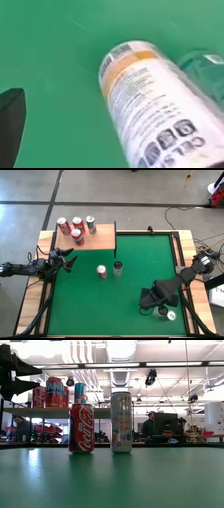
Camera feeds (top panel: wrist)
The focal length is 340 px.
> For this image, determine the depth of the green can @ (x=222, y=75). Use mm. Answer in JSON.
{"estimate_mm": 256}
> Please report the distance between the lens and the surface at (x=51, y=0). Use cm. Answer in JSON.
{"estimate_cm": 24.9}
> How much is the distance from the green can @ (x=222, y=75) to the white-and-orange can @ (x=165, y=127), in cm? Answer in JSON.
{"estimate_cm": 10.9}
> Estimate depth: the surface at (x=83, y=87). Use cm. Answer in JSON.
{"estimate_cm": 28.4}
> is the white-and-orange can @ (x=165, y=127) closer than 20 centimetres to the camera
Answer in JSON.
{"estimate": true}
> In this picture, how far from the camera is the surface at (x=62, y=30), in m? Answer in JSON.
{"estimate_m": 0.260}
